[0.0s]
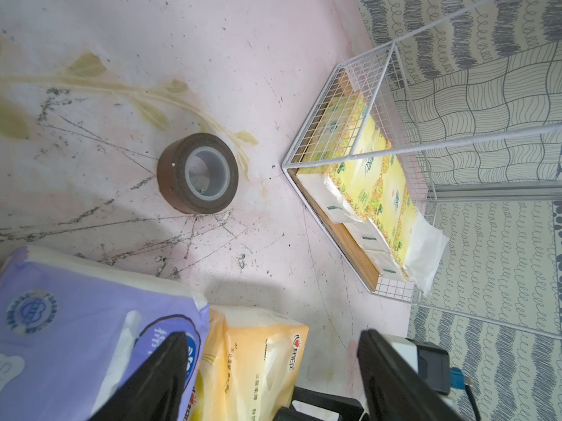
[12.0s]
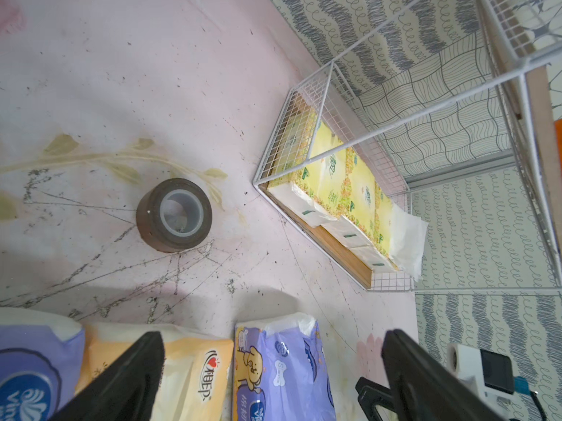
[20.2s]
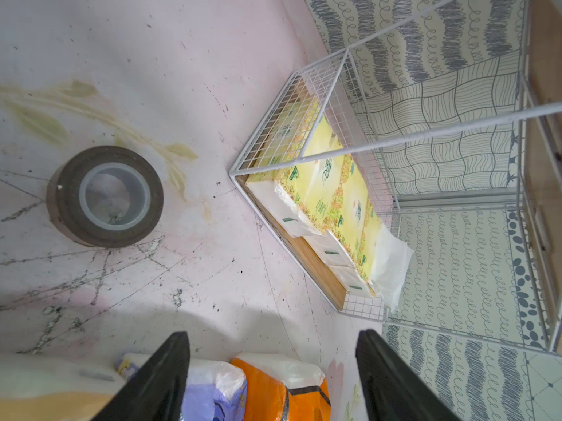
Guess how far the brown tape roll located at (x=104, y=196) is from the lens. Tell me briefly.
0.153 m from the camera.
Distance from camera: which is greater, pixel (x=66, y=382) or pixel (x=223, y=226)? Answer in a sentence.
My answer is pixel (x=223, y=226).
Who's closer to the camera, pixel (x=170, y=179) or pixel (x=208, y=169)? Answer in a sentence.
I'd say pixel (x=170, y=179).
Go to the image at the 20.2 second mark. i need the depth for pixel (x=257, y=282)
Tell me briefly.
Around 0.272 m.
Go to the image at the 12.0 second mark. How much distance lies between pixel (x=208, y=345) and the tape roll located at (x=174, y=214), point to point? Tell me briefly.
Around 0.098 m.
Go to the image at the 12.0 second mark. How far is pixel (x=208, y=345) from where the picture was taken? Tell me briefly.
Maybe 0.173 m.
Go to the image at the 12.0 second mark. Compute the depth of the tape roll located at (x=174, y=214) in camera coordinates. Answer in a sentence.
The depth is 0.200 m.
